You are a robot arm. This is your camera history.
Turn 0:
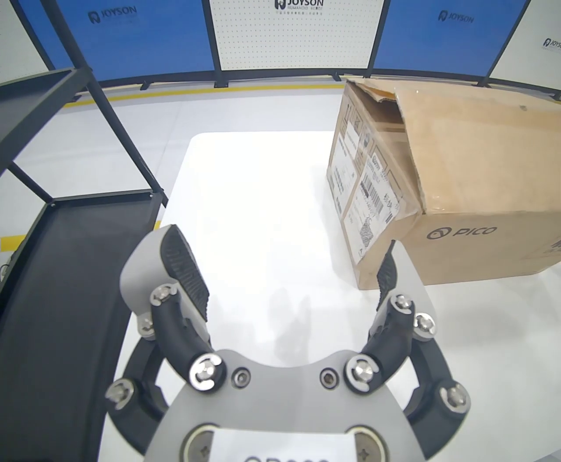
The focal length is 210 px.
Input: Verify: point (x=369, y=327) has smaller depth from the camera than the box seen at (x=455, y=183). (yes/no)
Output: No.
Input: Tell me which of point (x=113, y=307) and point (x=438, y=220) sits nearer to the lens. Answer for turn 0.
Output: That's point (x=438, y=220).
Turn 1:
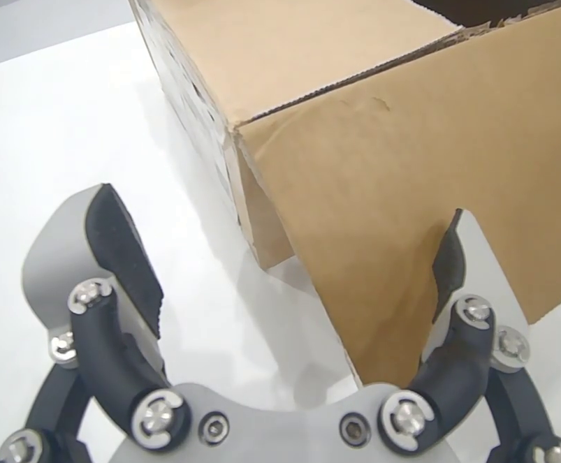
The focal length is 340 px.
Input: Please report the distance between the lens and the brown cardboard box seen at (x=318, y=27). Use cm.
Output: Somewhere near 14.5 cm.
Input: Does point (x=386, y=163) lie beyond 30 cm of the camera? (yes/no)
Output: No.
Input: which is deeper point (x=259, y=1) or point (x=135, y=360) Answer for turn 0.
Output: Point (x=259, y=1) is farther.
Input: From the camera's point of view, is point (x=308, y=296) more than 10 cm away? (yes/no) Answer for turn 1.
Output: Yes.
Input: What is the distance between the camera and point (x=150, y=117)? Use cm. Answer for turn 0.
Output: 161.7 cm from the camera.
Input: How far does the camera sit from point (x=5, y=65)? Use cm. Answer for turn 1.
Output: Its depth is about 36.9 cm.
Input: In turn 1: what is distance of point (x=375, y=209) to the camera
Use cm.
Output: 12.7 cm from the camera.
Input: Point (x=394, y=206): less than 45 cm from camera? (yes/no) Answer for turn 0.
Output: Yes.
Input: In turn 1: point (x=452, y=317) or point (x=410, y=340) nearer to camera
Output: Point (x=452, y=317) is closest.
